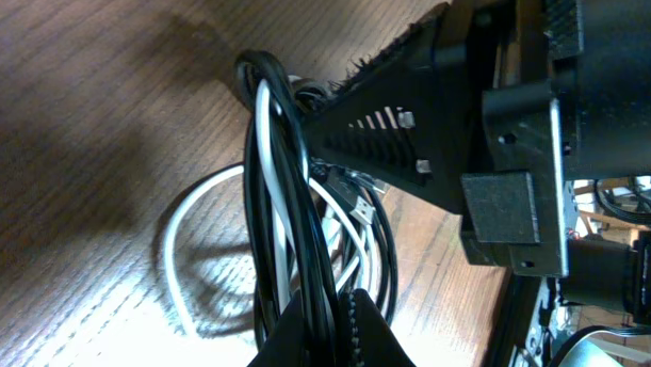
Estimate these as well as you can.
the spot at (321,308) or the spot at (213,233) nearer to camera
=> The spot at (321,308).
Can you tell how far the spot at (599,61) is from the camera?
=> 81 mm.
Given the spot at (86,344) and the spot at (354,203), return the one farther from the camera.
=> The spot at (354,203).
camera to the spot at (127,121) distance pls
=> 123 mm.
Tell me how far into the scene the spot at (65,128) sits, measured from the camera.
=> 111 mm.
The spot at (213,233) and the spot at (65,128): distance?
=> 62 mm.
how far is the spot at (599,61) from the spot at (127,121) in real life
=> 142 mm.
